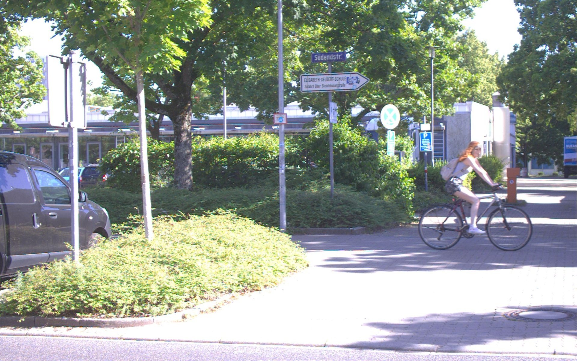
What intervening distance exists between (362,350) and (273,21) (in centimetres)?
1339

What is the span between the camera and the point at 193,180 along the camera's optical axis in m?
22.1

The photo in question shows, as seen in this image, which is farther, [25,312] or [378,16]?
[378,16]

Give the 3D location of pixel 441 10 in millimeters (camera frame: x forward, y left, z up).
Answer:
(38790, -5820, 6204)

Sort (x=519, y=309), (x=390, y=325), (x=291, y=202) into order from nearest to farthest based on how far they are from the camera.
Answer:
(x=390, y=325)
(x=519, y=309)
(x=291, y=202)

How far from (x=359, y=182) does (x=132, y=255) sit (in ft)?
37.7

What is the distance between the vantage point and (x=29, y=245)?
1393 cm

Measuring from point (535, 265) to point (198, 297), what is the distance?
222 inches

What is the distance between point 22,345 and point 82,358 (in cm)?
93

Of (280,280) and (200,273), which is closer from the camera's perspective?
(200,273)

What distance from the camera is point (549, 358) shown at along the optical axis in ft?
28.9

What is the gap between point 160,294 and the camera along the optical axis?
35.4 feet

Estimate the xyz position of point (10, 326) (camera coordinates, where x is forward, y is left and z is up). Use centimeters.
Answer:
(1051, 282, -152)

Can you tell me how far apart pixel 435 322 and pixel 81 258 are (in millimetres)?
3924

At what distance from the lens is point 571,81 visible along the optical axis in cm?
5253

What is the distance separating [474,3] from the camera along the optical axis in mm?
36608

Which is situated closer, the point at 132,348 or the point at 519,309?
the point at 132,348

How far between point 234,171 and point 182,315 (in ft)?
41.0

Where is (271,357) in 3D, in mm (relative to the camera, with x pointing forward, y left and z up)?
(8849, 131, -1541)

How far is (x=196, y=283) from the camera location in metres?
11.2

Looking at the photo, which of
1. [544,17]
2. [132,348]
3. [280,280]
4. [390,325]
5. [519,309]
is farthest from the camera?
[544,17]

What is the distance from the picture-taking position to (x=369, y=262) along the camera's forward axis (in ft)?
49.1

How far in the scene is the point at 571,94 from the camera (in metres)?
53.2
